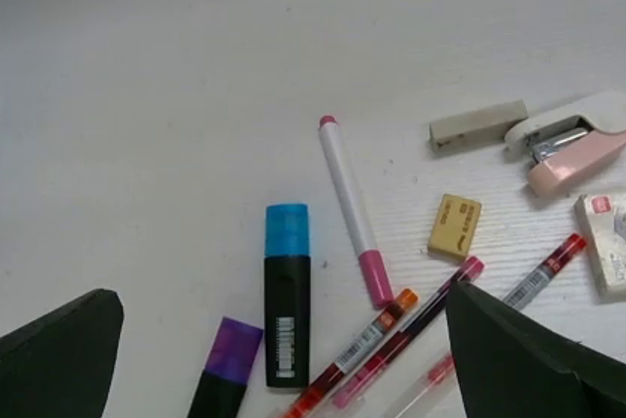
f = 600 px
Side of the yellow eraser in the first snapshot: right.
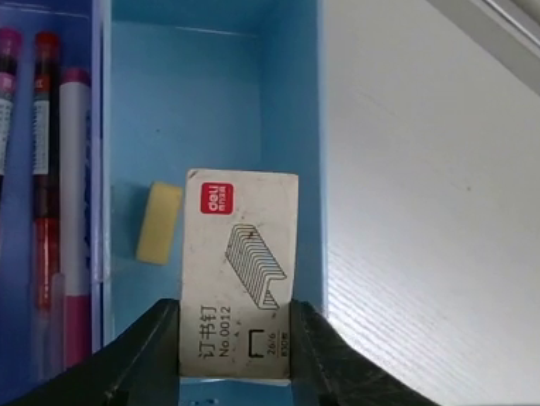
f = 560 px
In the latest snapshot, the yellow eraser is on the left.
